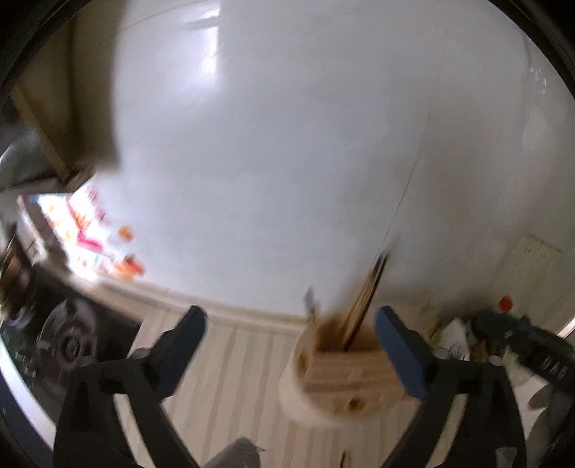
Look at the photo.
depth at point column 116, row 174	21.4 cm.
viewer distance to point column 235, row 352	37.3 cm.
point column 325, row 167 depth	19.2 cm.
